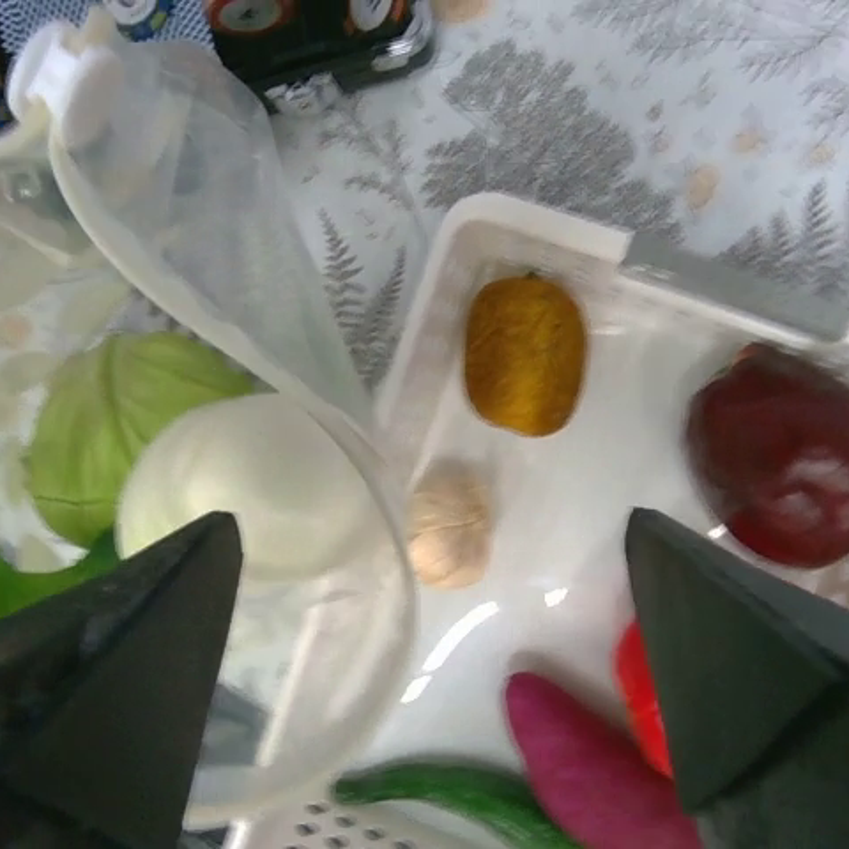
Would the gripper fingertips overshoot the garlic bulb @ <451, 496> given a forward move of 140 mm? Format: JSON
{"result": true}
State whether the fingertips appear to the right or left of the purple sweet potato @ <607, 796> in the image. Format: JSON
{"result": "left"}
Is it necessary for the white basket @ <561, 517> to move right to become aligned with the motionless gripper? Format: JSON
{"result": false}
In the displayed image, does the purple sweet potato @ <607, 796> lie down or up relative to the white basket @ <561, 517>? Format: JSON
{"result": "down"}
Where is the purple sweet potato @ <607, 796> vertically in the frame compared to the garlic bulb @ <451, 496>, up or down? Format: JSON
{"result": "down"}
Look at the garlic bulb @ <451, 496>: is the purple sweet potato @ <607, 796> to its left or its right in the photo? Format: JSON
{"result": "right"}
